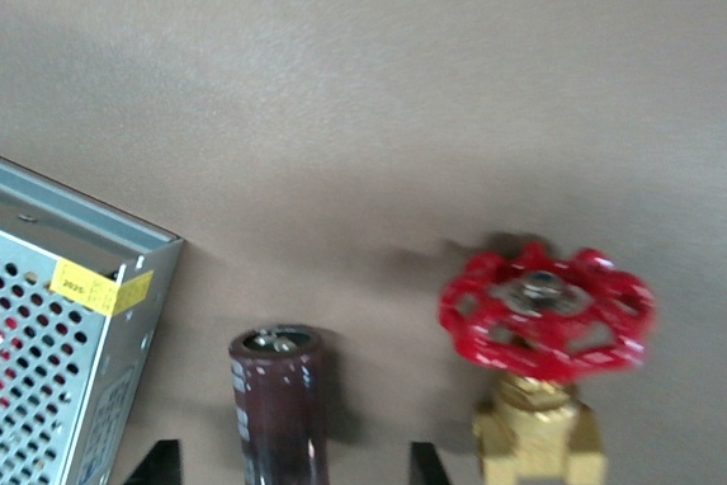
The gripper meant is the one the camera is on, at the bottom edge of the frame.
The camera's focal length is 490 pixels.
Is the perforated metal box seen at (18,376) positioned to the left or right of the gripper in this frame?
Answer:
left
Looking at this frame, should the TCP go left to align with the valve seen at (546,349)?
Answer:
no
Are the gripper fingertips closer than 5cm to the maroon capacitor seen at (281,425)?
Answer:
yes
